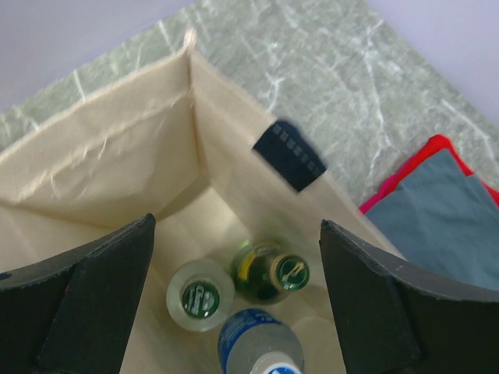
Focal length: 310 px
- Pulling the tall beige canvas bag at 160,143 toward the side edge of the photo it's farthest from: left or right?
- right
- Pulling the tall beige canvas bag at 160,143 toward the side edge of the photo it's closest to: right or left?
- left
